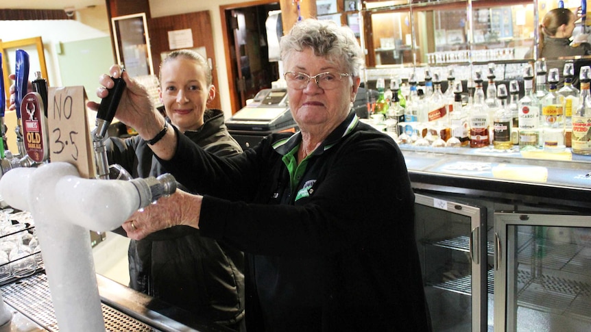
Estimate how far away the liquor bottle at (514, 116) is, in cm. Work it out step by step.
Edges: (513, 79), (513, 145)
Physical size ≈ 32.6 cm
Size in pixels = 145 - 79 = 66 px
Focal length ≈ 540 px
Distance from the camera = focal length · physical size / size in pixels = 540 · 32.6 / 66 = 266.7 cm
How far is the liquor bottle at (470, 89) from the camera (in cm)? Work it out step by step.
Edges: (471, 78), (472, 103)
Physical size ≈ 14.0 cm
Size in pixels = √((472 - 471)² + (103 - 78)²) = 25 px
Distance from the camera = focal length · physical size / size in pixels = 540 · 14.0 / 25 = 302.4 cm
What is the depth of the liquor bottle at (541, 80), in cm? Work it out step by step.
Edges: (540, 59), (541, 98)
Physical size ≈ 19.2 cm
Size in pixels = √((541 - 540)² + (98 - 59)²) = 39 px
Distance from the camera = focal length · physical size / size in pixels = 540 · 19.2 / 39 = 265.8 cm
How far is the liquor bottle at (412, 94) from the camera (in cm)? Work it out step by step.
Edges: (412, 72), (412, 122)
Physical size ≈ 28.5 cm
Size in pixels = 122 - 72 = 50 px
Distance from the camera = focal length · physical size / size in pixels = 540 · 28.5 / 50 = 307.8 cm
